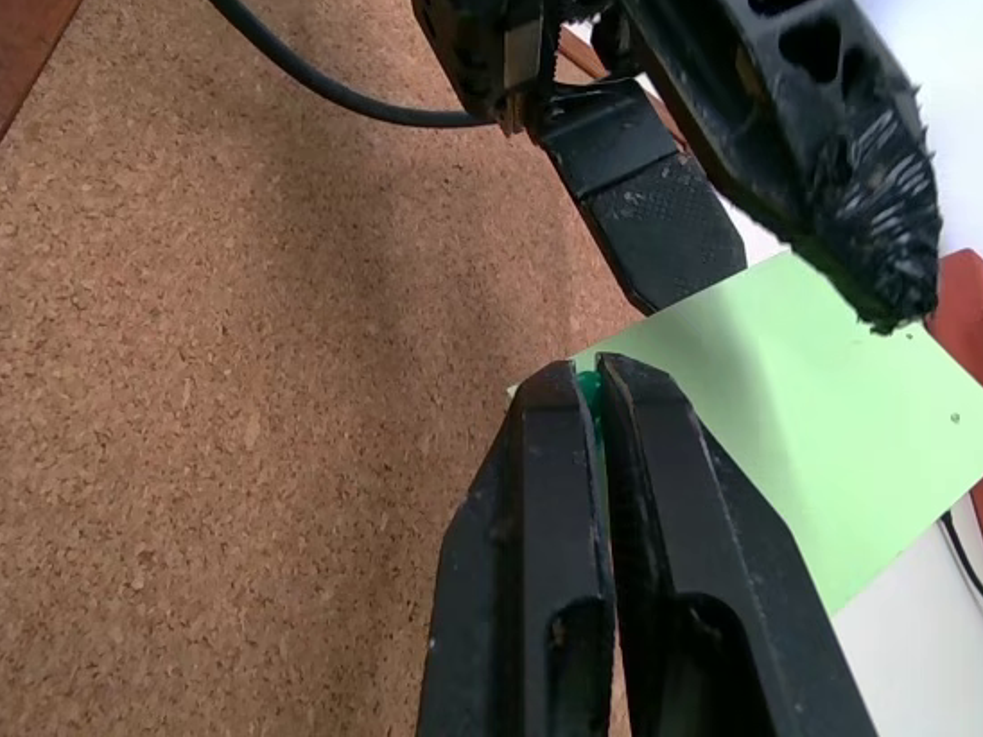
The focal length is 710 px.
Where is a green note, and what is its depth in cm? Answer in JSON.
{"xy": [817, 407], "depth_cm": 11.9}
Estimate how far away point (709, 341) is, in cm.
12.6
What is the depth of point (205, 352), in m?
0.164
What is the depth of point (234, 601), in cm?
14.9
